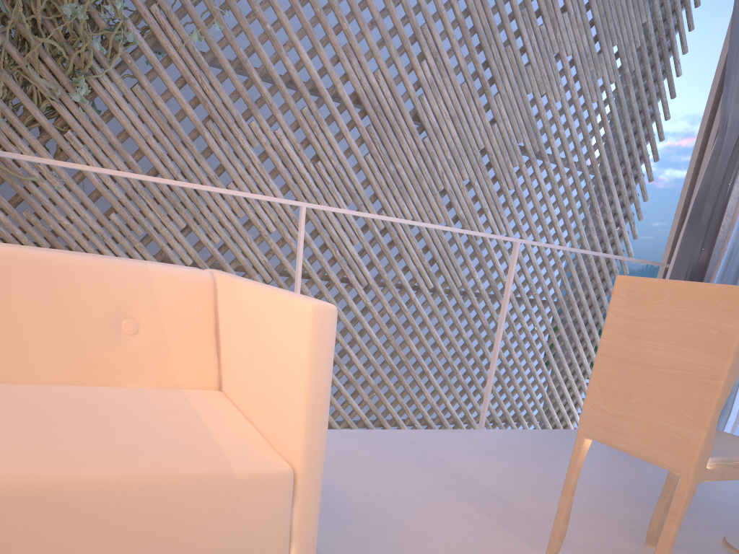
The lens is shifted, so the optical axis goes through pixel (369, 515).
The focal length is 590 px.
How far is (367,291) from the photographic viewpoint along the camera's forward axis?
124 inches

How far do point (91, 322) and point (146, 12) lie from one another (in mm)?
2225

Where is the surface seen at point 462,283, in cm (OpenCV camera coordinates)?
(53, -132, 337)

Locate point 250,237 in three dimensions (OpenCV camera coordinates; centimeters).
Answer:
(-54, -126, 269)

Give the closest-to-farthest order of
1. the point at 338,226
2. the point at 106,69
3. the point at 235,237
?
the point at 106,69 → the point at 235,237 → the point at 338,226

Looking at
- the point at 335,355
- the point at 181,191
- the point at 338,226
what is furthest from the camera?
the point at 335,355

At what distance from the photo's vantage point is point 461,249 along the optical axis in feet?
10.7

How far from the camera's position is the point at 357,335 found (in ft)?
10.3

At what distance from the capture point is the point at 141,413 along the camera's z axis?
2.02ft

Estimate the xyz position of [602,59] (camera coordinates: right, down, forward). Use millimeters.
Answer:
(1276, -2503, 3257)

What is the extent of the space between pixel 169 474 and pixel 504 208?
3477 mm

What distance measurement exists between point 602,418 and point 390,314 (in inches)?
102

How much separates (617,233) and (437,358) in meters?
1.53

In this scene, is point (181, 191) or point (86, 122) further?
point (181, 191)

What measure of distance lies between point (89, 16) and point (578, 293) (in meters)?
2.95

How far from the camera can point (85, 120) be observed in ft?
7.29

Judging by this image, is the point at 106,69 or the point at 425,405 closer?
the point at 106,69

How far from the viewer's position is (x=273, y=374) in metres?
0.59

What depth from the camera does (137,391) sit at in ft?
2.34

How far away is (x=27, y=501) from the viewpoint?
46 cm

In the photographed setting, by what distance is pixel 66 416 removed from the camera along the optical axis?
22.5 inches

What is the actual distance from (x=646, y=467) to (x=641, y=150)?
10.5ft

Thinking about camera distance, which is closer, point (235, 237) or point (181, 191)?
point (181, 191)
